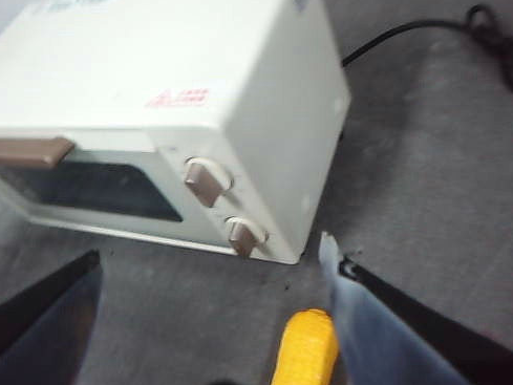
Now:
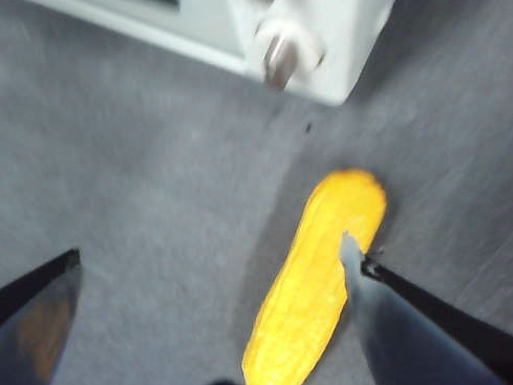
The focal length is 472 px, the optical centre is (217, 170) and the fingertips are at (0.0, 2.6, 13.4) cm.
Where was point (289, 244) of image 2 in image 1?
[274, 368]
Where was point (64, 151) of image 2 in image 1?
[121, 335]
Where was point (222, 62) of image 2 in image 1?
[219, 251]
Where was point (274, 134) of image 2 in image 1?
[263, 296]
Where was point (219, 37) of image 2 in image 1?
[210, 234]
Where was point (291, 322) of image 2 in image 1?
out of view
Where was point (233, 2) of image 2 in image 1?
[205, 211]
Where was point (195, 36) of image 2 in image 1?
[197, 237]
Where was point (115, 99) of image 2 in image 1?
[155, 291]
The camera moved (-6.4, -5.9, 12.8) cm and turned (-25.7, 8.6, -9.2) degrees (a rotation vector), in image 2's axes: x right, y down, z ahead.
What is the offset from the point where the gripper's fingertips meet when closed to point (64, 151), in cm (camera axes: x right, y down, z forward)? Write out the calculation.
Match in image 1: (121, 335)
Lens distortion: small
Corrected for the turn = (121, 335) rotated by (25.7, -8.6, 9.2) degrees = (41, 96)
Parallax in y = 96 − 151 = -55 px
Pixels from centre = 96 − 170 = -74 px
Depth = (focal length × move down − pixels from centre × move ahead) ÷ parallax = (472 × (-5.9) − (-74) × 12.8) ÷ (-55) = (-2784.8 − (-947.2)) ÷ (-55) = -1837.6 ÷ (-55) = 33.4 cm
Right of the camera = (x − centre x) × depth ÷ focal length = (64 − 217) × 33.4 ÷ 472 = -10.8 cm
Down from the camera = (y − centre y) × depth ÷ focal length = (151 − 170) × 33.4 ÷ 472 = -1.3 cm
Offset = (right, down, depth) − fingertips = (-10.8, -1.3, 33.4) − (0.0, 2.6, 13.4) = (-10.8, -3.9, 20.0) cm
Between the fingers? no
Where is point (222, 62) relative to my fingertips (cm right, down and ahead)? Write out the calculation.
Match in image 1: (219, 251)
Lens distortion: small
Corrected for the turn = (219, 251) rotated by (25.7, -8.6, 9.2) degrees = (150, 28)
Parallax in x = 150 − 222 = -72 px
Pixels from centre = 150 − 217 = -67 px
Depth = (focal length × move right − pixels from centre × move ahead) ÷ parallax = (472 × (-6.4) − (-67) × 12.8) ÷ (-72) = (-3020.8 − (-857.6)) ÷ (-72) = -2163.2 ÷ (-72) = 30.0 cm
Right of the camera = (x − centre x) × depth ÷ focal length = (222 − 217) × 30.0 ÷ 472 = 0.3 cm
Down from the camera = (y − centre y) × depth ÷ focal length = (62 − 170) × 30.0 ÷ 472 = -6.9 cm
Offset = (right, down, depth) − fingertips = (0.3, -6.9, 30.0) − (0.0, 2.6, 13.4) = (0.3, -9.5, 16.6) cm
Between the fingers? no
